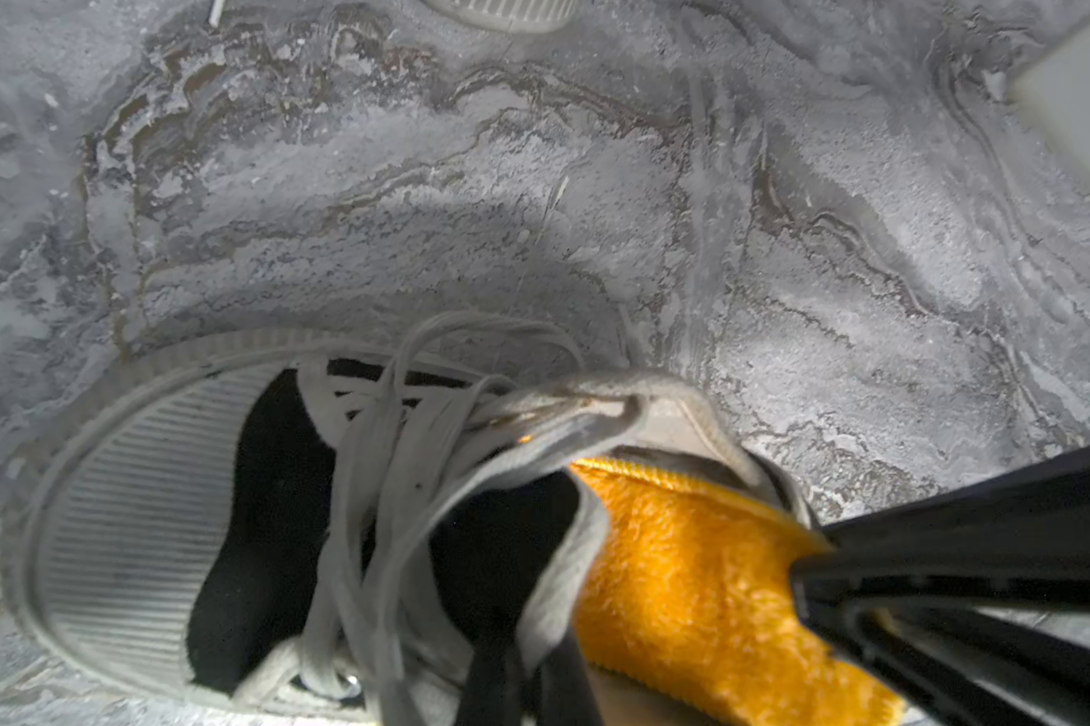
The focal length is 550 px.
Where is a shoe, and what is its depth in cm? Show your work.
Position in the image: (246, 496)
Edges: (4, 590), (811, 531)
Size in the image = √((811 − 4)² + (590 − 531)²) = 809 px
Real size ≈ 21.2 cm
Depth = focal length × real size / size in the image = 550 × 21.2 / 809 = 14.4 cm
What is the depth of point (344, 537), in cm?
12.0
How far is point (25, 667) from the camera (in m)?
0.151
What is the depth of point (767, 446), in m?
0.245
